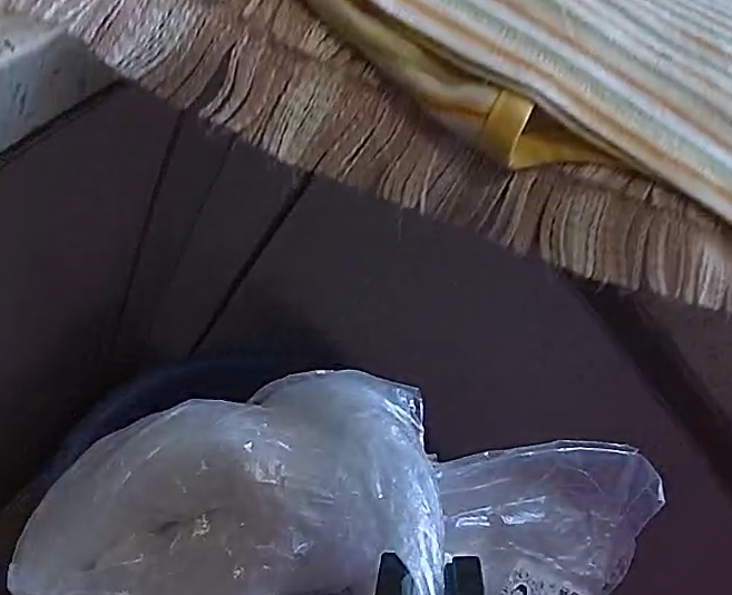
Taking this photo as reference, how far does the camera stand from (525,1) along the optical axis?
0.566ft

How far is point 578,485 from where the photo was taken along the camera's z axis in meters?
0.141

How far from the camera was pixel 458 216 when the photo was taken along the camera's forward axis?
0.612ft

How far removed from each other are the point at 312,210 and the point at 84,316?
15.8cm

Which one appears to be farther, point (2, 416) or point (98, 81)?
point (2, 416)

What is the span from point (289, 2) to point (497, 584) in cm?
13.6

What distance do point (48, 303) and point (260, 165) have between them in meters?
0.127

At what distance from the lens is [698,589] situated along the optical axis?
1.046 feet

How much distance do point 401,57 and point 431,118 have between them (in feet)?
0.063

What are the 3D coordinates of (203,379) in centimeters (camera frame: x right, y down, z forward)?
(-9.3, 4.5, 38.3)

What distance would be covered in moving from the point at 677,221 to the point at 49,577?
0.183 metres

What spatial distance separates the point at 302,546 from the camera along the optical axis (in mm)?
116

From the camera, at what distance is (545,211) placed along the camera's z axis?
0.186 m

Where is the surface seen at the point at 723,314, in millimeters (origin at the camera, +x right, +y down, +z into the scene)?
(109, 2, 192)

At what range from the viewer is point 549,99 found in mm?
168

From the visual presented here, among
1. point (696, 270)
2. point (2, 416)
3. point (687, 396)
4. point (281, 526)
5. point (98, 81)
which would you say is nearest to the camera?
point (281, 526)

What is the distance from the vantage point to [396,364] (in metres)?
0.381

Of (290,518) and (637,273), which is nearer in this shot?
(290,518)

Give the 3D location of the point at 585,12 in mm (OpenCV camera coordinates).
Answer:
(60, -84, 180)

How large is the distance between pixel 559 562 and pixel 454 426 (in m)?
0.252

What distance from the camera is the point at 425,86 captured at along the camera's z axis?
0.537ft

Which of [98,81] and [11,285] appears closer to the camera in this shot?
[98,81]

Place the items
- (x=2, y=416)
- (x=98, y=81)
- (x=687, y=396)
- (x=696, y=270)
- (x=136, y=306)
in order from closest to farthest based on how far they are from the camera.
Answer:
(x=98, y=81) < (x=696, y=270) < (x=687, y=396) < (x=2, y=416) < (x=136, y=306)
